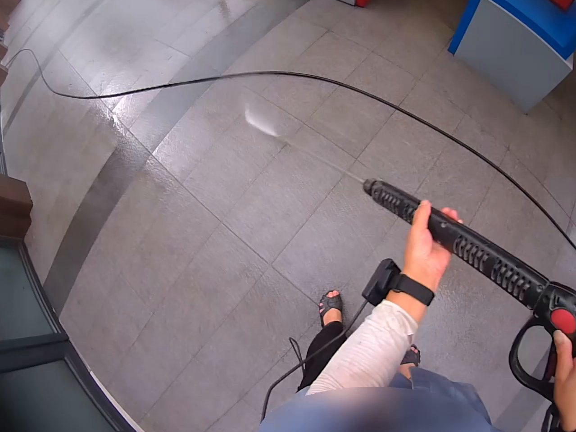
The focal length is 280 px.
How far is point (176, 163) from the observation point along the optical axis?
137.0 cm

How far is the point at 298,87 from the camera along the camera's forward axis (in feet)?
4.371

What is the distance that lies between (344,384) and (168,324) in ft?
4.032

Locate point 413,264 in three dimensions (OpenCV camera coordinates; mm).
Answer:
(169, 66, 345)

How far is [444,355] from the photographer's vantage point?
3.333ft

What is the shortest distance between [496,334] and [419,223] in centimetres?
117.0

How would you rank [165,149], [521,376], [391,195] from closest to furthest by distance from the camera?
[521,376] < [391,195] < [165,149]

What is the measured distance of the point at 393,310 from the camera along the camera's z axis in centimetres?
32.0

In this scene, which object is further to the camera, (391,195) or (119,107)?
(119,107)

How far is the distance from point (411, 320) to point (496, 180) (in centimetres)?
125.3

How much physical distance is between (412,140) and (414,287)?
1.066m

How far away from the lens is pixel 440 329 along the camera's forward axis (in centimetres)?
103.7

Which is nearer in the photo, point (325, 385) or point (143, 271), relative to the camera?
point (325, 385)

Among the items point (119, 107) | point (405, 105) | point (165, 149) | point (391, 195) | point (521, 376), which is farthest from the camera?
point (119, 107)

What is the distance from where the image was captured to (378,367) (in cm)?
28.3

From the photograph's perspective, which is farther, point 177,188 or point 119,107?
point 119,107

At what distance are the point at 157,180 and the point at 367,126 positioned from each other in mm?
1105

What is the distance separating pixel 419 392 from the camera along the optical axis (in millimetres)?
333

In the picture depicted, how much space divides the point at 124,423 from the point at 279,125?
6.747 feet

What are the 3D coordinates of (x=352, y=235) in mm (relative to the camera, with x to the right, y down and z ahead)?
(274, 83, 1164)

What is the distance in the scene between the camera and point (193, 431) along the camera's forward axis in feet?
3.589

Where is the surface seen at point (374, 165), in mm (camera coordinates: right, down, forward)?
(389, -228, 1194)

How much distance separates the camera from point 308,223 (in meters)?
1.204
